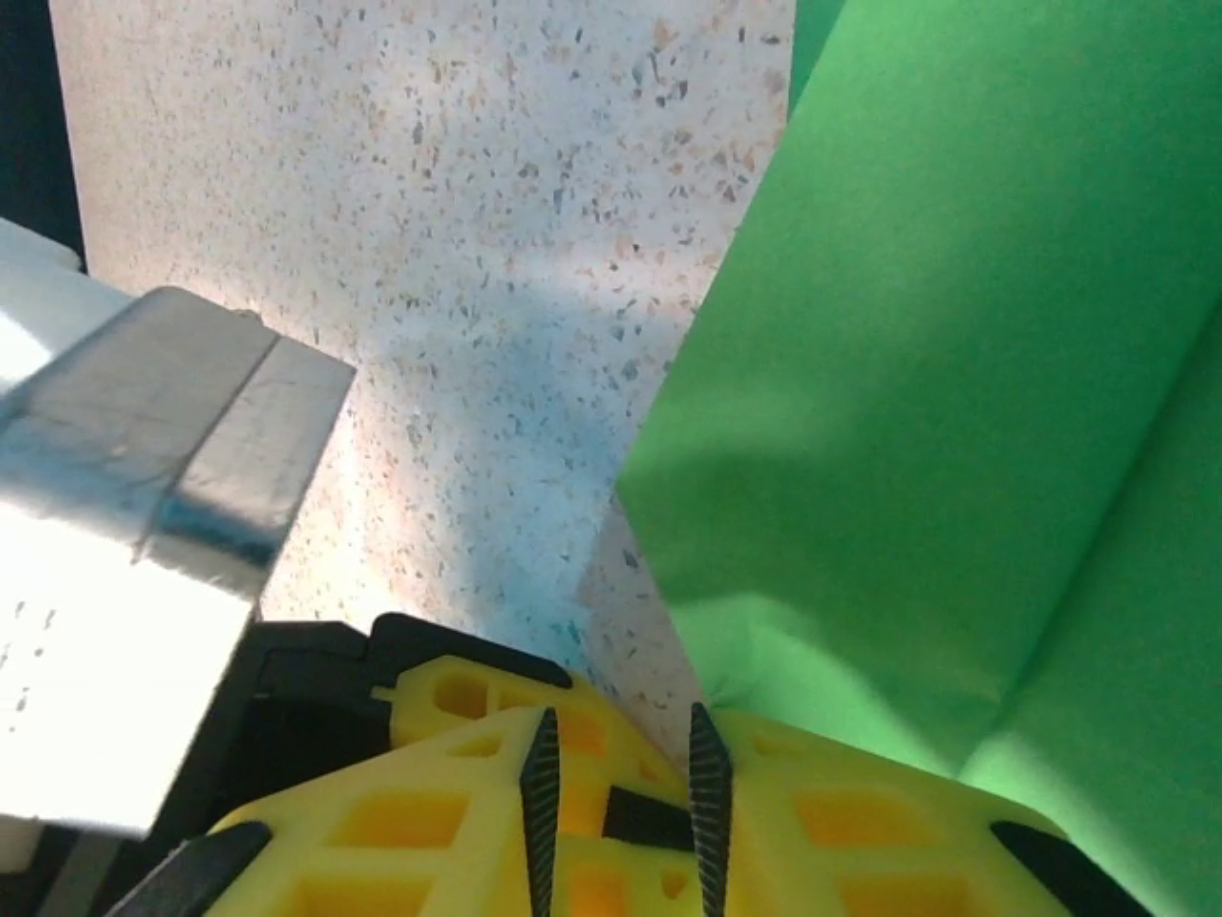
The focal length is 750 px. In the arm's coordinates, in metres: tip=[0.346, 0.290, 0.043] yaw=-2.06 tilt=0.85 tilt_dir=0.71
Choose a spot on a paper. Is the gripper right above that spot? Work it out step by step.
Paper: at (955, 381)
Where the gripper would land: (779, 663)
Offset right in the picture ≈ 0.025 m
Offset up in the picture ≈ 0.044 m
Picture right, in the arm's axes = (cos(yaw), sin(yaw)) = (cos(-2.06), sin(-2.06)) = (-0.470, -0.883)
Picture up, in the arm's axes = (-sin(yaw), cos(yaw)) = (0.883, -0.470)
Move = offset right × picture right + offset up × picture up = 0.025 × (-0.470, -0.883) + 0.044 × (0.883, -0.470) = (0.027, -0.043) m
New position = tip + move = (0.346, 0.290) + (0.027, -0.043) = (0.373, 0.247) m
Length of the move = √(0.027² + (-0.043)²) = 0.051 m
Lined up (within 0.02 m)? 0.051 ≥ 0.02, so no
